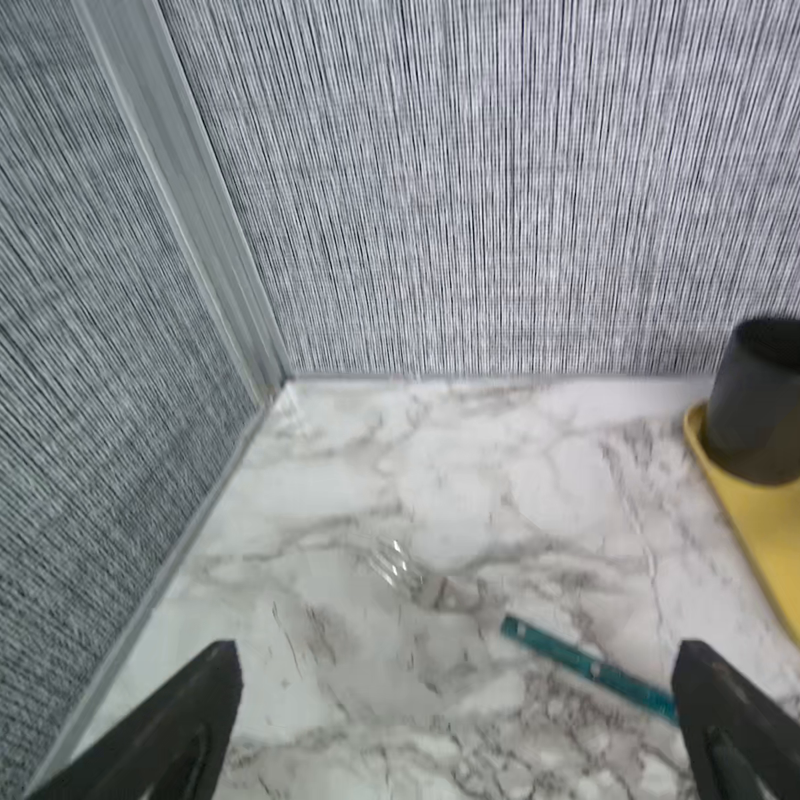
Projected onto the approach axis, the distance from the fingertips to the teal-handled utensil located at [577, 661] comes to 10.5 cm.
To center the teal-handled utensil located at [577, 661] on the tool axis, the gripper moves 7.3 cm to the right and 14.7 cm down.
